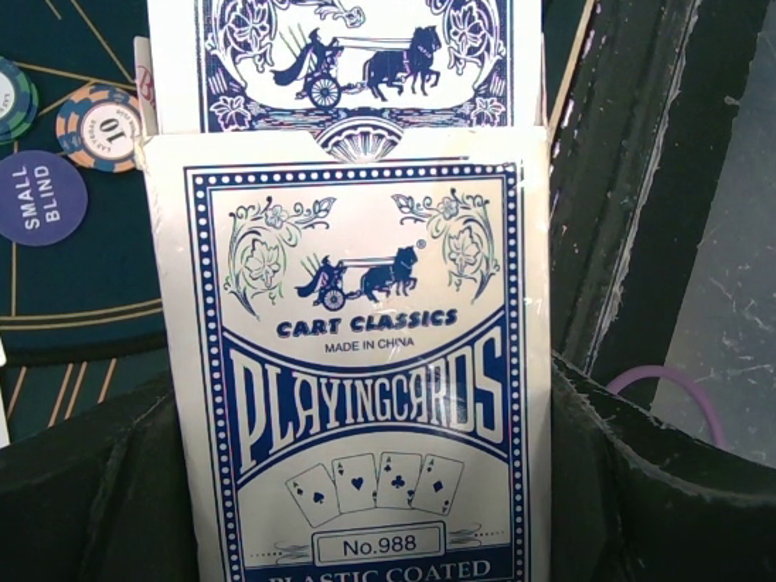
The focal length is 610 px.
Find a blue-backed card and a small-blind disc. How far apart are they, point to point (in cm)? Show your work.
Blue-backed card: pixel (349, 30), depth ≈ 9.6 cm
Small-blind disc: pixel (33, 198), depth ≈ 29.8 cm
Offset in the image plane ≈ 17.8 cm
Depth offset = 29.8 − 9.6 = 20.2 cm
Total distance = √(offset in the image plane² + depth offset²) = √(17.8² + 20.2²) = 26.9 cm
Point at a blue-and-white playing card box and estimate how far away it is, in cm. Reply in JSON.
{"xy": [360, 371], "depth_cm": 9.9}
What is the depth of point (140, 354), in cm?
31.5
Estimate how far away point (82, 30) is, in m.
0.305
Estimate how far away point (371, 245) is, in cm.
9.8
